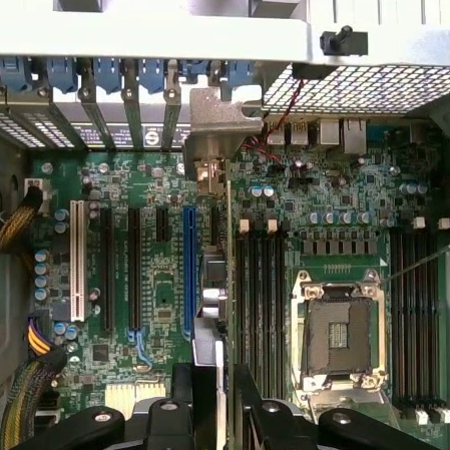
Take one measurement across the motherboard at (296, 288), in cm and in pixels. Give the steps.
True size ~ 31.6 cm
Edge pixels: (32, 296), (441, 285)
Apparent size = sqrt((441 - 32)**2 + (296 - 285)**2) = 409 px
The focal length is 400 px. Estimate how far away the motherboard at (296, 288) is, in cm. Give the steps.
Distance = focal length * true size / apparent size = 400 * 31.6 / 409 = 30.9 cm
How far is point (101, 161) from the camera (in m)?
0.297
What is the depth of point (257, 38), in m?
0.150
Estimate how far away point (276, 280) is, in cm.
30.1
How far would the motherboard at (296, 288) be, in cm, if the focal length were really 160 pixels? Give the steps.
Distance = focal length * true size / apparent size = 160 * 31.6 / 409 = 12.4 cm
